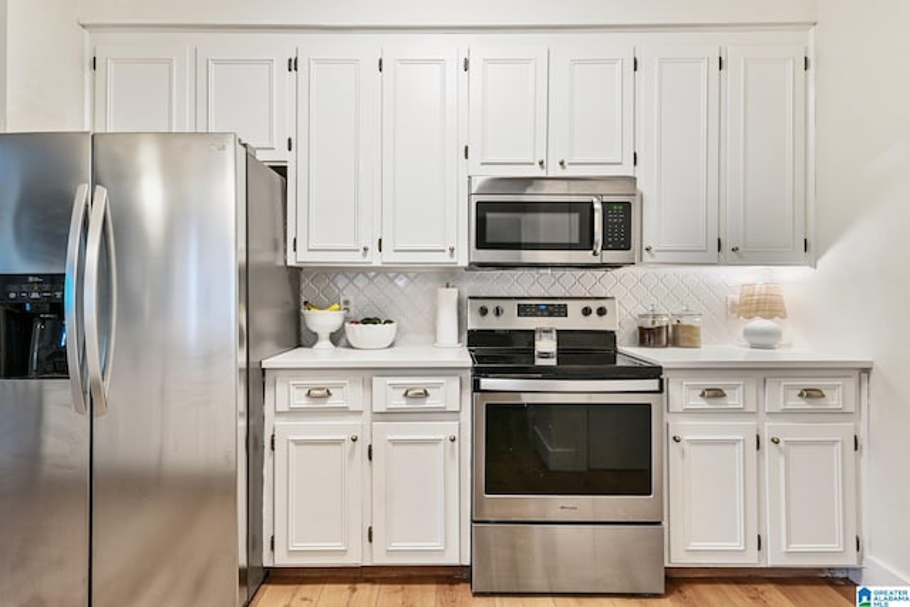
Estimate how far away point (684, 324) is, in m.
2.787
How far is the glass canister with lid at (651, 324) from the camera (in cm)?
278.3
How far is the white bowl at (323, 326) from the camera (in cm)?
267.6
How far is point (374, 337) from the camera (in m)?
2.617
